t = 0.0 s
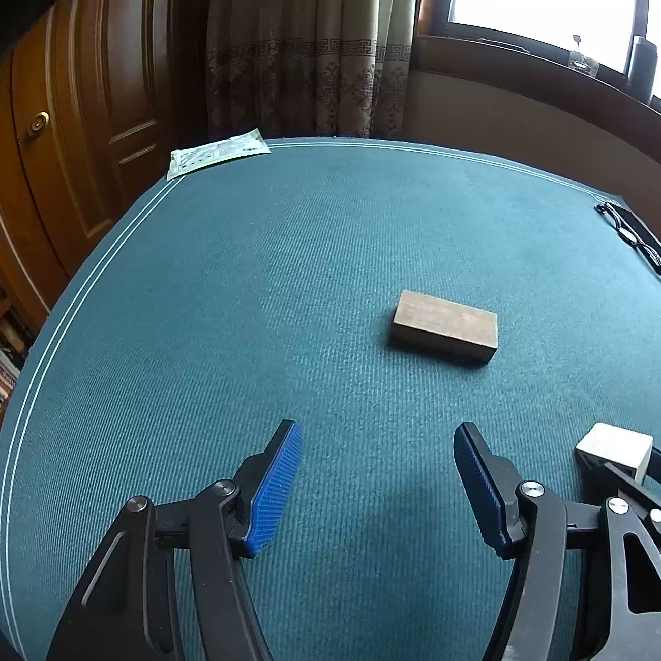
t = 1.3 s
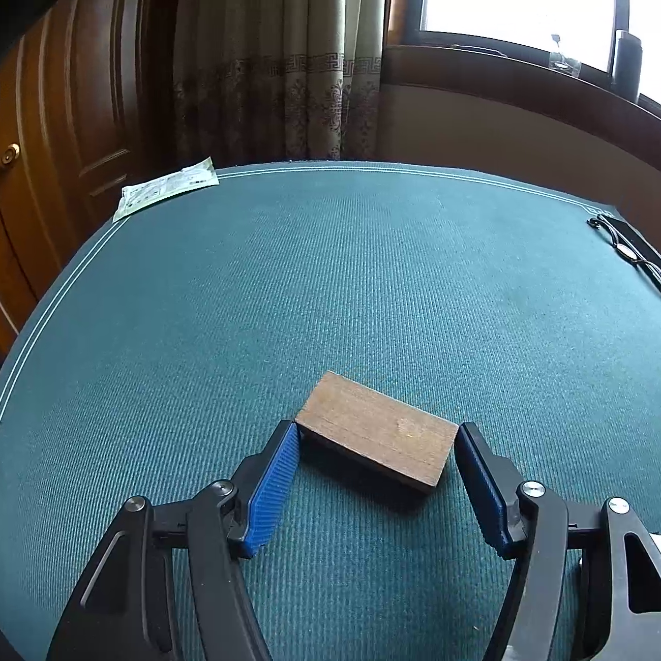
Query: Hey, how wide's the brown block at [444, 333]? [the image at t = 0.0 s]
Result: 3.1 centimetres
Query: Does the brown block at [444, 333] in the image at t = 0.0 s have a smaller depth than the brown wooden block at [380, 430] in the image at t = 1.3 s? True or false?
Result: false
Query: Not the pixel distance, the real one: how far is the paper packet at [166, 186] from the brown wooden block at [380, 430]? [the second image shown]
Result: 39.8 centimetres
